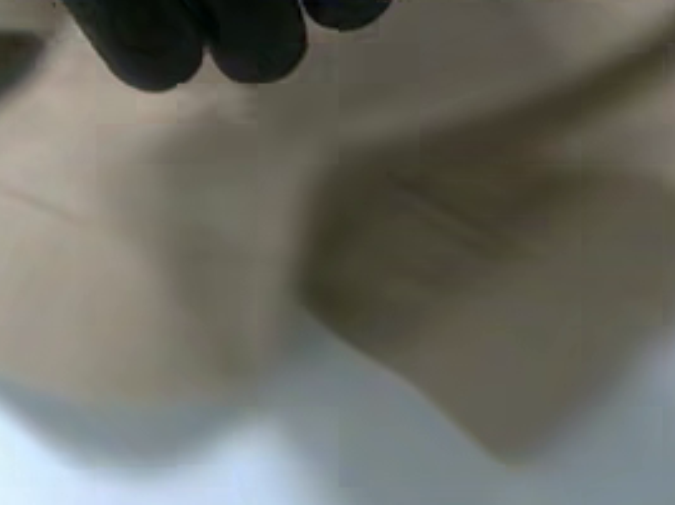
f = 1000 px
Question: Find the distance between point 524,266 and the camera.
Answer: 7.7 in

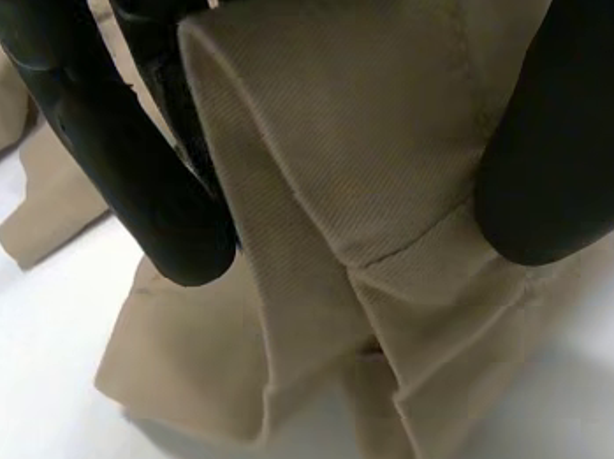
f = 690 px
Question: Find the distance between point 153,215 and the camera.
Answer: 4.7 in

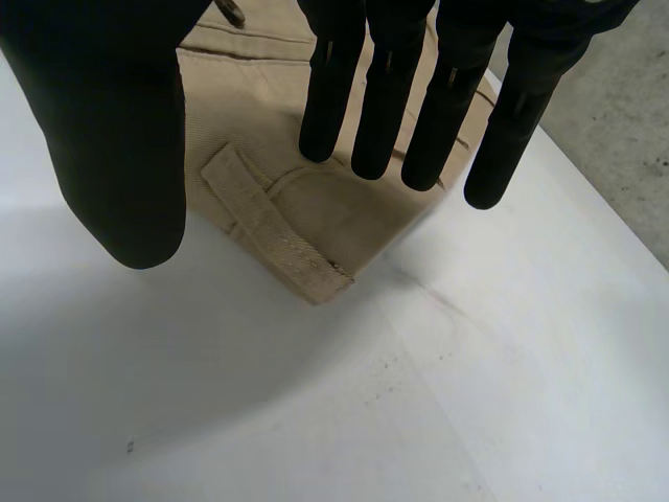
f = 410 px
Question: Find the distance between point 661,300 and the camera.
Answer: 16.3 in

